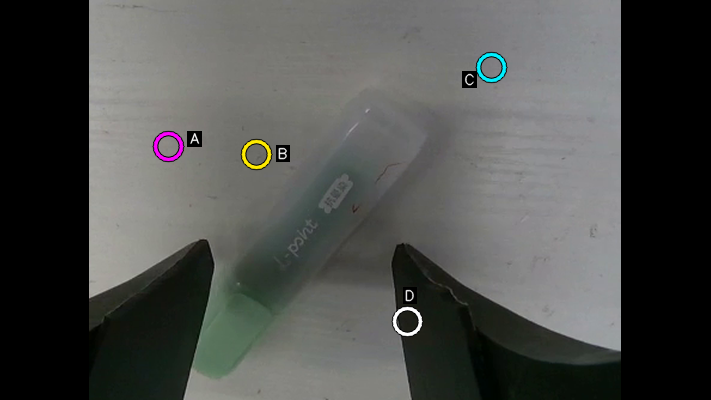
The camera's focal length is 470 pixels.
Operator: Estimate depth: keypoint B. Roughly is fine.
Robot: 14 cm
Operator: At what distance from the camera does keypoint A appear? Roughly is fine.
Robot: 14 cm
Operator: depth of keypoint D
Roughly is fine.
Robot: 13 cm
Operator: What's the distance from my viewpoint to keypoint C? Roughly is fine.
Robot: 13 cm
